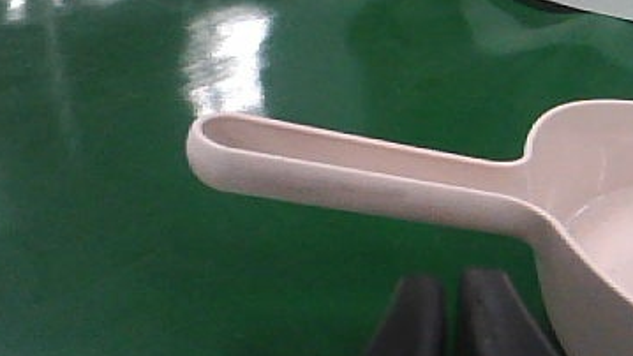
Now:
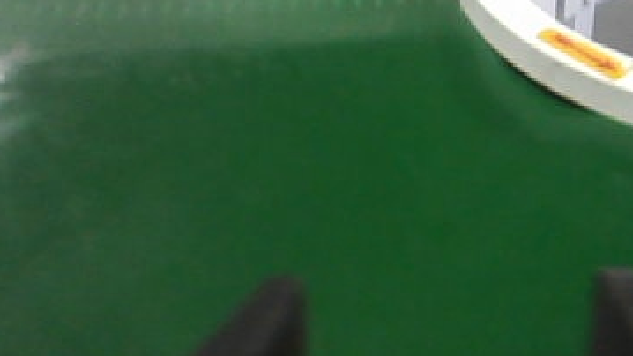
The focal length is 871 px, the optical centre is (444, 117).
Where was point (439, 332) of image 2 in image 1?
[422, 140]
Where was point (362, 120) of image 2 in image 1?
[348, 17]
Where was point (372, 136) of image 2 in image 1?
[358, 25]
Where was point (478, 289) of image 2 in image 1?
[463, 115]
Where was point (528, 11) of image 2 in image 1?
out of view
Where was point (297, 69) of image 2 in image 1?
out of view
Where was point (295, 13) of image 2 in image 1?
out of view
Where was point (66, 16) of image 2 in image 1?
out of view
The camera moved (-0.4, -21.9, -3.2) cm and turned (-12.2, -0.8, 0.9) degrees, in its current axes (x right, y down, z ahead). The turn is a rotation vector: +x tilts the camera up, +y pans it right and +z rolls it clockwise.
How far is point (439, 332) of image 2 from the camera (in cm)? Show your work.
In image 1: (422, 140)
Lens distortion: small
Without the rotation = (422, 140) rotated by (12.2, 0.8, -0.9) degrees = (433, -47)
Disparity in y = -47 - 332 = -379 px
Pixels from centre = -47 - 117 = -164 px
Depth = (focal length × move down - pixels from centre × move ahead) / disparity = (871 × (-21.9) - (-164) × (-3.2)) / (-379) = (-19074.9 - 524.8) / (-379) = -19599.7 / (-379) = 51.7 cm
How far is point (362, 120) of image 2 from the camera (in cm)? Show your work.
In image 1: (348, 17)
Lens distortion: small
Without the rotation = (348, 17) rotated by (12.2, 0.8, -0.9) degrees = (353, -177)
Disparity in y = -177 - 120 = -297 px
Pixels from centre = -177 - 117 = -294 px
Depth = (focal length × move down - pixels from centre × move ahead) / disparity = (871 × (-21.9) - (-294) × (-3.2)) / (-297) = (-19074.9 - 940.8) / (-297) = -20015.7 / (-297) = 67.4 cm
